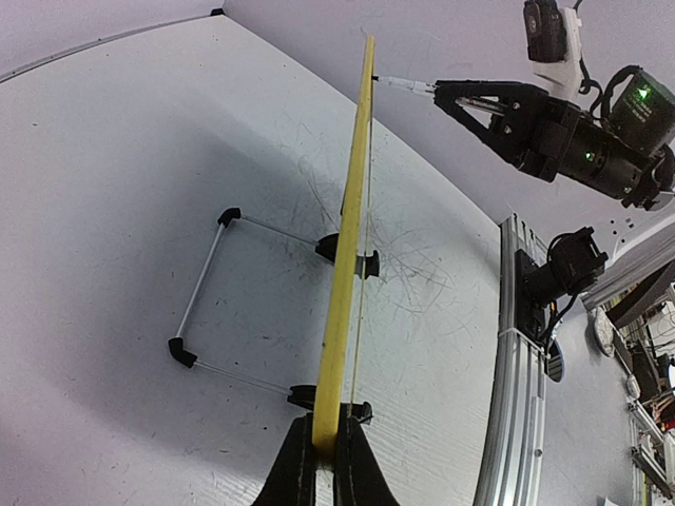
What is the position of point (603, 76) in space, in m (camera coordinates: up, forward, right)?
(0.296, 0.447, 0.479)

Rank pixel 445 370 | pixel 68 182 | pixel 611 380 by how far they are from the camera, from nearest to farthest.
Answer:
pixel 68 182 < pixel 445 370 < pixel 611 380

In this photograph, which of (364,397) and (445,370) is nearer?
(364,397)

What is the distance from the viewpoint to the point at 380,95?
62.6 centimetres

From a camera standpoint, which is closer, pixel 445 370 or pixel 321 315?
pixel 321 315

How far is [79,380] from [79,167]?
199 mm

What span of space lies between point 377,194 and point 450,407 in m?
0.293

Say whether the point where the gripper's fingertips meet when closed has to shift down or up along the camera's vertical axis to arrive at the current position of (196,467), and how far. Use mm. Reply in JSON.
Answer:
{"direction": "down", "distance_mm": 101}

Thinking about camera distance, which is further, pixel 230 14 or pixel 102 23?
pixel 230 14

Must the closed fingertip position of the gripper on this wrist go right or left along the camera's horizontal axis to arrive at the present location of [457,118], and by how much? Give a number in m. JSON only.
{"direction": "right", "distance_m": 0.102}

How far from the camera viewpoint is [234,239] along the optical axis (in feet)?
1.087

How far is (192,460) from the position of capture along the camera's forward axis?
0.207 meters

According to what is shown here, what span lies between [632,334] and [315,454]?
1.538 metres

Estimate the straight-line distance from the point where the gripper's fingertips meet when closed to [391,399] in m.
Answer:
0.251

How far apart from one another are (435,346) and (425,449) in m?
0.122

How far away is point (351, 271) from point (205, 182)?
0.292 metres

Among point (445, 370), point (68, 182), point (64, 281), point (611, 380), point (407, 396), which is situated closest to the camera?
point (64, 281)

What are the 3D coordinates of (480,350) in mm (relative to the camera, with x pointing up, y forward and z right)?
(-135, 425, 197)

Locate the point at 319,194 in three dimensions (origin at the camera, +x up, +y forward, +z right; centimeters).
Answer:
(6.3, 42.9, -1.1)

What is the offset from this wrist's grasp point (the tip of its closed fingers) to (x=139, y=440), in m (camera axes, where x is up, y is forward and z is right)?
(-0.080, 0.103, -0.128)

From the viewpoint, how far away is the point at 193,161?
35.7 cm

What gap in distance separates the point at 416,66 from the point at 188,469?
2.152 feet

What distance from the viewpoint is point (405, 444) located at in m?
0.297

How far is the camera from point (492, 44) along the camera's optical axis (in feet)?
1.646

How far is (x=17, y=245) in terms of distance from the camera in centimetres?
21.4

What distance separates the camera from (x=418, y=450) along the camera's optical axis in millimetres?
299

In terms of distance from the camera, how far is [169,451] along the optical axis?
7.98 inches
